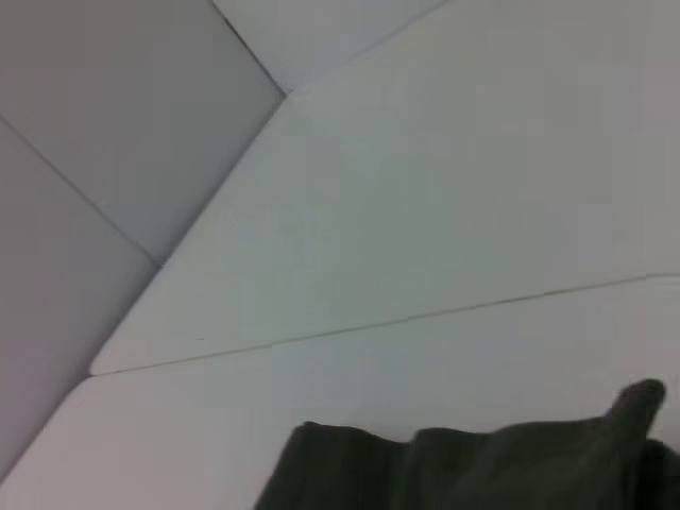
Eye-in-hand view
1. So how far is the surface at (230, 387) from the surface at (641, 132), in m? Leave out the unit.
0.372
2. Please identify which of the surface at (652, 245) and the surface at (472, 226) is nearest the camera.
surface at (652, 245)
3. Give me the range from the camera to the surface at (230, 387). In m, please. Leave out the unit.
0.547
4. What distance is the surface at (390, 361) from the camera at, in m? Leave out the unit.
0.430
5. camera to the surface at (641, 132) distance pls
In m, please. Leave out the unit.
0.439
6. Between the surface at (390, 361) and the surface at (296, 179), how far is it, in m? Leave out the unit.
0.448
